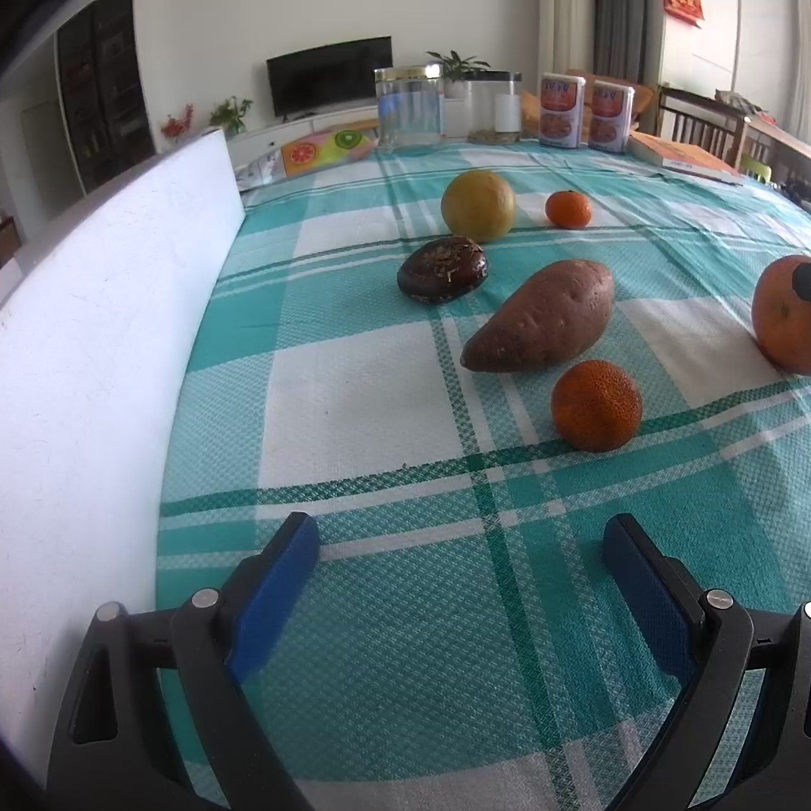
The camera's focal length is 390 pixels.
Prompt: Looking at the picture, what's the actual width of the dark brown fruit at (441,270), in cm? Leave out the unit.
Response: 4.6

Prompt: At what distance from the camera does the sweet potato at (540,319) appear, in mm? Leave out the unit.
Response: 135

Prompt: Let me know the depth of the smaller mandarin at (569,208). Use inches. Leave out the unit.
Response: 9.5

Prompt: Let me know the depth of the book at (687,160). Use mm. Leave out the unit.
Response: 426

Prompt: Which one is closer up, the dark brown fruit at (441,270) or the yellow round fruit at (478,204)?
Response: dark brown fruit

